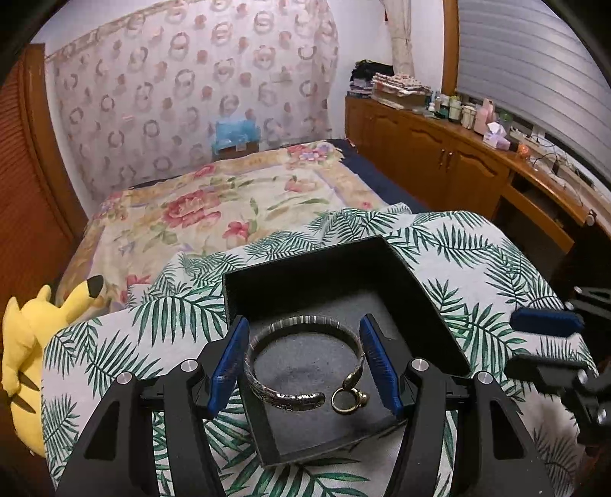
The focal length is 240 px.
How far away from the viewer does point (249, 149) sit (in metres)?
1.56

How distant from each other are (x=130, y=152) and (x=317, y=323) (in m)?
2.03

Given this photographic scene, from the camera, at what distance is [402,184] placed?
1519 millimetres

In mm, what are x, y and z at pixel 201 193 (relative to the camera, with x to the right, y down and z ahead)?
(-458, -297, 942)

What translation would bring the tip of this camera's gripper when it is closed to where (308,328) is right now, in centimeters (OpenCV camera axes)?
(0.2, 0.4, 0.1)

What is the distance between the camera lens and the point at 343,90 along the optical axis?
1.67 m

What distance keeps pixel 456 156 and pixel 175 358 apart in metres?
1.41

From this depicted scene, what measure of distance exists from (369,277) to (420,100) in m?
1.67

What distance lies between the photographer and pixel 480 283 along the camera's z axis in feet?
0.70

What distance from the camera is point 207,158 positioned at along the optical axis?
1.67m

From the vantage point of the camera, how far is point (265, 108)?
157.1cm

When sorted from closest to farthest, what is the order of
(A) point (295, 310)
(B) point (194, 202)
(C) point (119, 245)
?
1. (A) point (295, 310)
2. (C) point (119, 245)
3. (B) point (194, 202)

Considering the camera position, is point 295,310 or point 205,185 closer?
point 295,310

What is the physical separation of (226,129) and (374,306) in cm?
184.7

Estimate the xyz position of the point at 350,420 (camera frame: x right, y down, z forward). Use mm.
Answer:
(32, 112, 135)

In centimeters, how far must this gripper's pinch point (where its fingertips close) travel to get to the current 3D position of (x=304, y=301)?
6.7

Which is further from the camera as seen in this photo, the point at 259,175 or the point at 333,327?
the point at 259,175

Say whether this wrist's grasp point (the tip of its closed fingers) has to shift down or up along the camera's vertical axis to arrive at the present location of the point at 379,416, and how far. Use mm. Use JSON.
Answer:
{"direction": "down", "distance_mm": 76}

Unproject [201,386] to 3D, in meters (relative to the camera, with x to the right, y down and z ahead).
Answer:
(-0.036, 0.044, 0.068)

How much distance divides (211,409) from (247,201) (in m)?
0.88

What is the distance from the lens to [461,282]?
21.7 centimetres

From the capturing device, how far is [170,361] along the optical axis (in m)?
0.17

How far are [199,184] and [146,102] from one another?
3.454 ft

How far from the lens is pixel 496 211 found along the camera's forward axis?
0.88 meters

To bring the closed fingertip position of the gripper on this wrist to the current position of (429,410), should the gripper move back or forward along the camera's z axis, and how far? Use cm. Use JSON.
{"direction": "back", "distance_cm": 7.8}

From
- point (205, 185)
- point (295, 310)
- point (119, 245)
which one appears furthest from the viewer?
point (205, 185)

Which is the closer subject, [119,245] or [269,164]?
[119,245]
